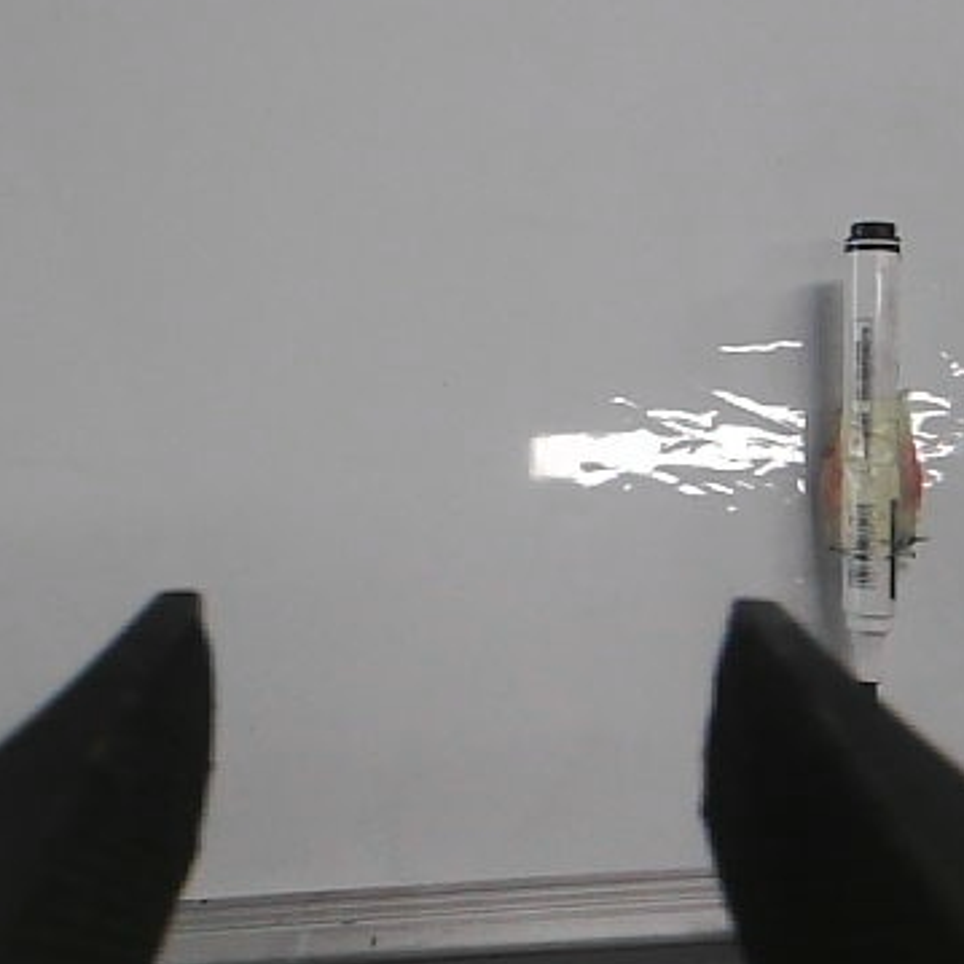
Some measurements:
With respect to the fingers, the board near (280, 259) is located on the left.
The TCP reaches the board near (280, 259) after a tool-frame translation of 52 mm to the left, 55 mm down and 287 mm forward.
